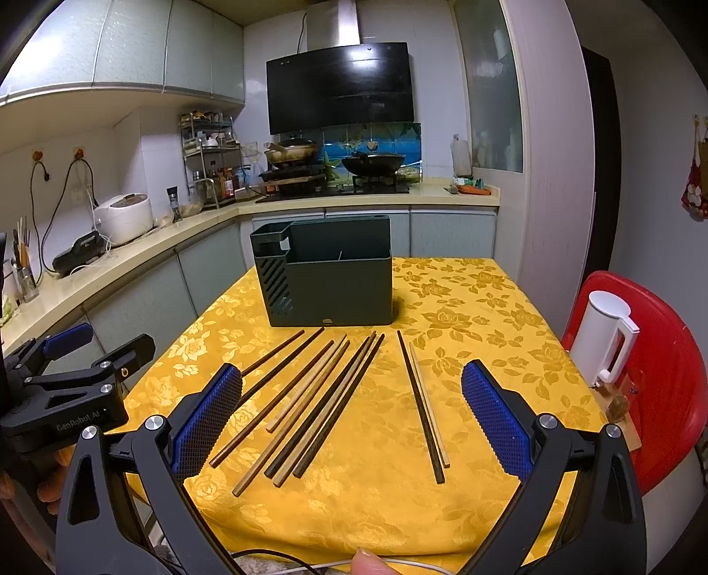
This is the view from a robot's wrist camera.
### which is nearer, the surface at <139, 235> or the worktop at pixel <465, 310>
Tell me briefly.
The worktop at pixel <465, 310>, I think.

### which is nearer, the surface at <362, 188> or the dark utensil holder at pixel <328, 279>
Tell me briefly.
The dark utensil holder at pixel <328, 279>, I think.

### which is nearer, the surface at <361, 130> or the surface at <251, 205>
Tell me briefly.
The surface at <251, 205>, I think.

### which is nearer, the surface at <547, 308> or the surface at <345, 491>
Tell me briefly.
The surface at <345, 491>, I think.

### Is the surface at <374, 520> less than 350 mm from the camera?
yep

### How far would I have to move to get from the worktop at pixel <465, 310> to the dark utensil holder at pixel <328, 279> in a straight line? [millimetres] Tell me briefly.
It comes to 252 mm.

